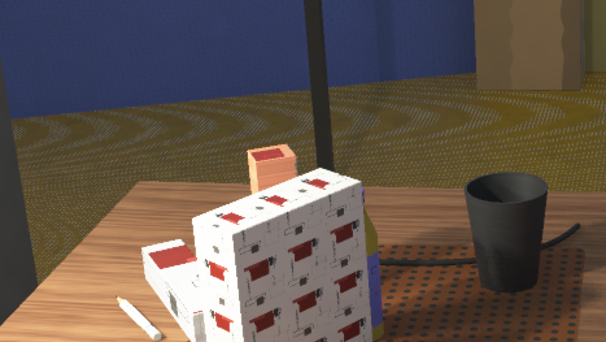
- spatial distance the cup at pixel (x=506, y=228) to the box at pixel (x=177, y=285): 0.36 metres
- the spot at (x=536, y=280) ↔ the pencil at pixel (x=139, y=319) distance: 0.43 metres
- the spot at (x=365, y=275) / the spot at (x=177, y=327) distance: 0.26 metres
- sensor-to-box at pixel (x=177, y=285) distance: 1.52 metres
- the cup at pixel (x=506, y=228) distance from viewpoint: 1.49 metres
